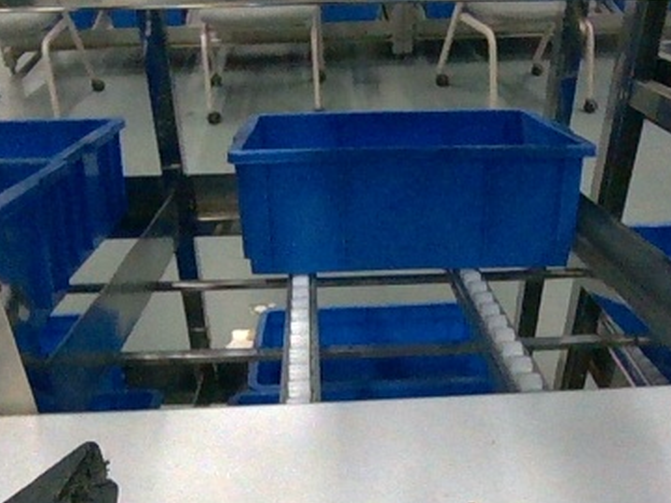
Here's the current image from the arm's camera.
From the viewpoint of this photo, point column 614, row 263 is 1.014 m away.
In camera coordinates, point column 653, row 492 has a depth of 0.509 m.
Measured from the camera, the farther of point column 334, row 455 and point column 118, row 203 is point column 118, row 203.
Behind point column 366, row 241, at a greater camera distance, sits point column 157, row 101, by 0.187 m.
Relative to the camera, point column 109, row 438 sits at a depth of 0.565 m.
